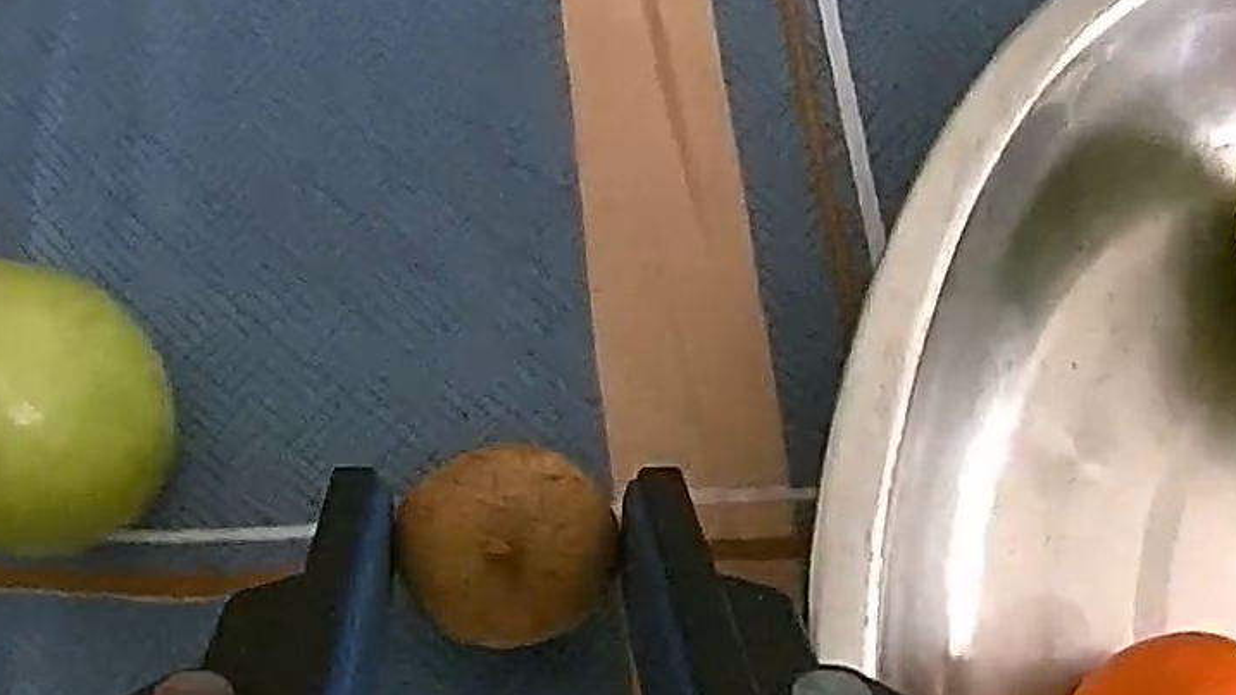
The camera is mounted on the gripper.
Q: Rotate this picture by 180°. Which side is the brown rough-skinned round fruit at (504, 540) on relative to the green fruit at (16, 394), right or left?
A: left
Q: If the green fruit at (16, 394) were turned to face the brown rough-skinned round fruit at (504, 540), would it be facing to the left or right in the photo?
A: right
Q: Treated as a south-up map, would the brown rough-skinned round fruit at (504, 540) lie to the north of the green fruit at (16, 394)?
A: yes
